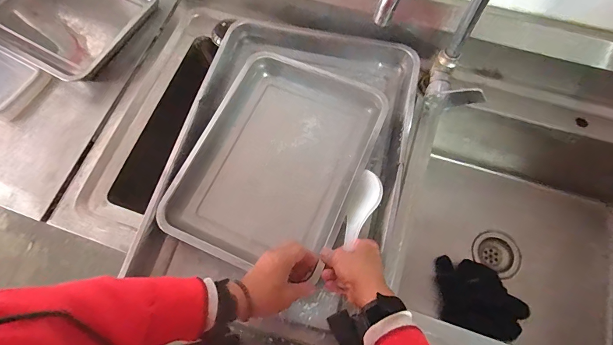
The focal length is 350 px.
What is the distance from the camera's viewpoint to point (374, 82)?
0.703m

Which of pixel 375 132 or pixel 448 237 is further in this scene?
pixel 448 237

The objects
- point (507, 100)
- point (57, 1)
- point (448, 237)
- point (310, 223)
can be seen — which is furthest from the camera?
point (57, 1)

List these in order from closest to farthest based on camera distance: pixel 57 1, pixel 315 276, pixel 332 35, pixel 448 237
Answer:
pixel 315 276
pixel 332 35
pixel 448 237
pixel 57 1

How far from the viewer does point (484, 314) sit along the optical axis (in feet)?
2.407

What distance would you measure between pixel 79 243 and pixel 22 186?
3.035 ft

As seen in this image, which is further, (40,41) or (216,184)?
(40,41)

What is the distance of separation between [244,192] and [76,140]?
0.347 meters

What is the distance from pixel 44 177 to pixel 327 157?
1.715 ft

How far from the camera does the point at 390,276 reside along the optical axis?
0.565 m

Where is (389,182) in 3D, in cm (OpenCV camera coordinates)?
(14.5, 1.8, 61.0)

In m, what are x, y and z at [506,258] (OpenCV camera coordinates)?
(0.472, 0.204, 0.821)

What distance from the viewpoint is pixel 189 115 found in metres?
0.651

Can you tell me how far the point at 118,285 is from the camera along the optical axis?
1.152 ft

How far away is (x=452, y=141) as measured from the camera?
814 mm

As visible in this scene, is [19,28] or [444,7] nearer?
[444,7]

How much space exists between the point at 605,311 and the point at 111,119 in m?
1.103

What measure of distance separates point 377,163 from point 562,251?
579 millimetres

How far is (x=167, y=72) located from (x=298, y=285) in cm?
52.0

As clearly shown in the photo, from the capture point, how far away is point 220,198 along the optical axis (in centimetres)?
62.3

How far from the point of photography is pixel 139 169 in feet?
2.195

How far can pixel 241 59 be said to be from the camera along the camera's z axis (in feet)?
2.370

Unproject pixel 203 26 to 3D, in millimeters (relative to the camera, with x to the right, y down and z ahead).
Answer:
(-234, -333, 794)
